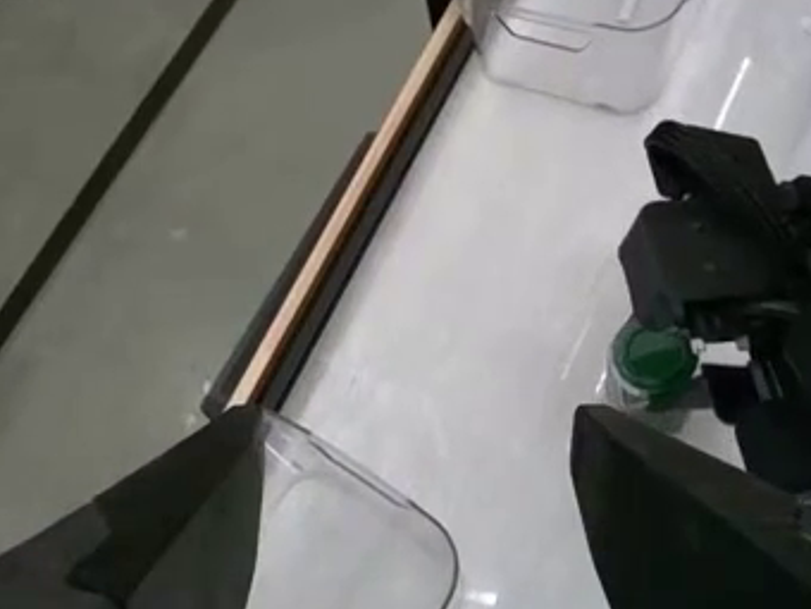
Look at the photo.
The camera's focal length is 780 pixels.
<question>fingertips to the green lid at pixel (x=657, y=361), forward component along the tool axis only? (Unit: millimeters) Just the number.</question>
<answer>276</answer>
<question>Looking at the image, how far left or right of the fingertips is the green lid at pixel (x=657, y=361)? (Unit: millimeters)</question>
<answer>right by 151</answer>
